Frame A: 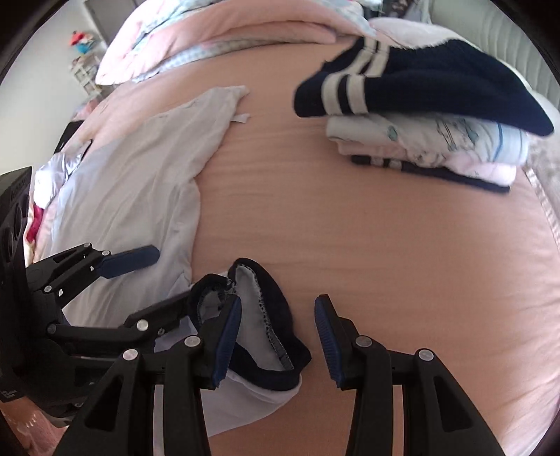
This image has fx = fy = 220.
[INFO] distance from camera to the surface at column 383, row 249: 141 millimetres
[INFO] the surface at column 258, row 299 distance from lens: 138 millimetres
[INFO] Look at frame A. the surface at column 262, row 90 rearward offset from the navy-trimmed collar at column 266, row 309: 137 millimetres
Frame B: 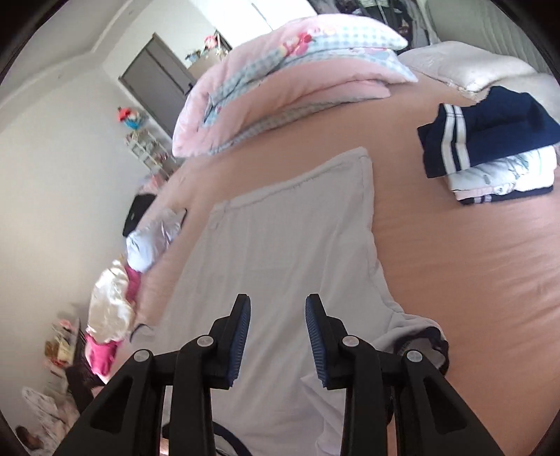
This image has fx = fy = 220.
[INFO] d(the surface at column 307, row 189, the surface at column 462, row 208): 257 millimetres
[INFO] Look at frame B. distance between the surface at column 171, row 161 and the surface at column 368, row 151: 2662 millimetres
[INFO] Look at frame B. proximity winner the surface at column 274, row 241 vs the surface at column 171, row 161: The surface at column 274, row 241
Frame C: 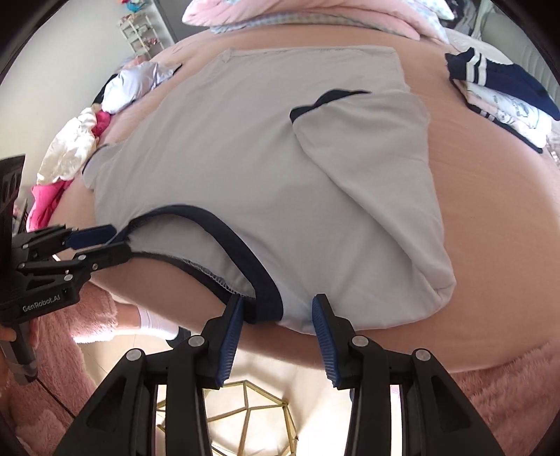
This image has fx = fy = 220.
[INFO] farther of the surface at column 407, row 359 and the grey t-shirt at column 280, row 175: The grey t-shirt at column 280, row 175
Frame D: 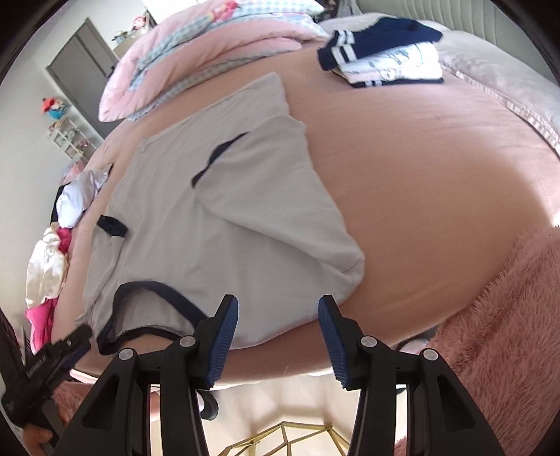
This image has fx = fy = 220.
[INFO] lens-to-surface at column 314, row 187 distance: 168 millimetres
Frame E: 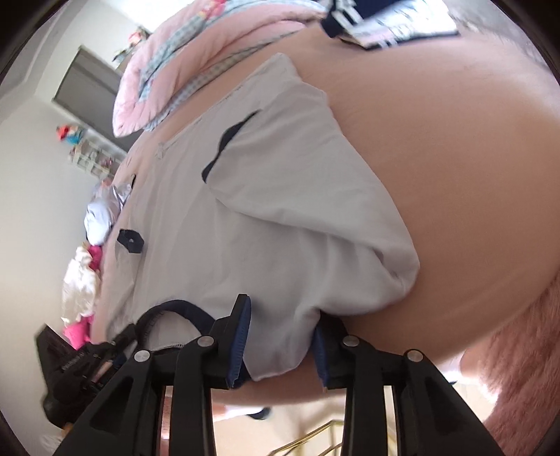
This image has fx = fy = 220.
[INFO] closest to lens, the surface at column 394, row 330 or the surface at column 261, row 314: The surface at column 394, row 330
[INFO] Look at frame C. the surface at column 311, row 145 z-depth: 156 millimetres
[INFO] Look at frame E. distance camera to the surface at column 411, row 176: 108 millimetres
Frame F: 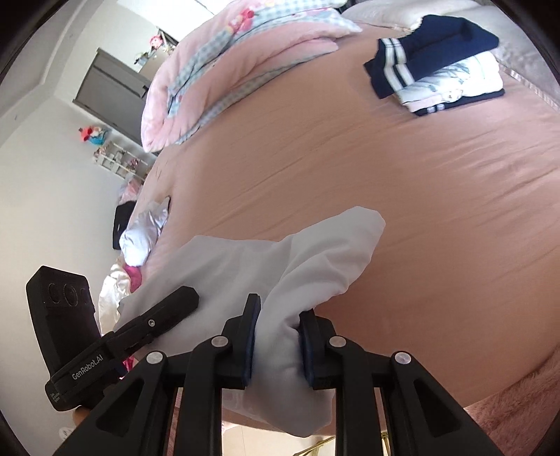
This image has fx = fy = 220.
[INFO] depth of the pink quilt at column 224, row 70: 504 millimetres
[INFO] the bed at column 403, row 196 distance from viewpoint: 192 millimetres
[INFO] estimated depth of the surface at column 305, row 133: 335 millimetres
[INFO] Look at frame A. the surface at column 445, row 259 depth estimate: 126 millimetres
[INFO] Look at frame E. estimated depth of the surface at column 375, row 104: 146 millimetres
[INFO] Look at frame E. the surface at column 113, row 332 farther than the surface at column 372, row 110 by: 98 millimetres
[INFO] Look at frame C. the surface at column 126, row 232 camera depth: 164 millimetres
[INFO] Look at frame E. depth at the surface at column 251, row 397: 112 millimetres
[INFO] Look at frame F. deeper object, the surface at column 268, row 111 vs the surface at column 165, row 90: The surface at column 165, row 90
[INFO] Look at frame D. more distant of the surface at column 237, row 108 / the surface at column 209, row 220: The surface at column 237, row 108
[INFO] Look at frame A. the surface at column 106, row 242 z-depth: 179 millimetres
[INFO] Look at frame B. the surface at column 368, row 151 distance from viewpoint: 353 millimetres
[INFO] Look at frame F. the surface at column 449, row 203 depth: 157 millimetres
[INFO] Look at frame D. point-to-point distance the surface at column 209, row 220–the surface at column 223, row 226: 19 millimetres
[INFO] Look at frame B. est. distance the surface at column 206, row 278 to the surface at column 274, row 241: 147 millimetres
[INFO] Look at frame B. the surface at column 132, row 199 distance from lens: 1995 millimetres
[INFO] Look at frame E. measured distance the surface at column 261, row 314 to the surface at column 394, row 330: 71 millimetres
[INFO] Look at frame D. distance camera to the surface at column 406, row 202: 149 millimetres
